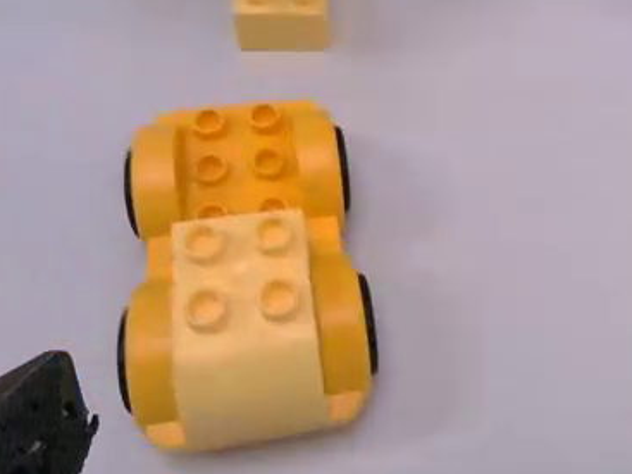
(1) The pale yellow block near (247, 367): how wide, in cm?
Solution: 3.0 cm
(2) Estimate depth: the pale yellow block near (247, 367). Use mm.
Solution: 147 mm
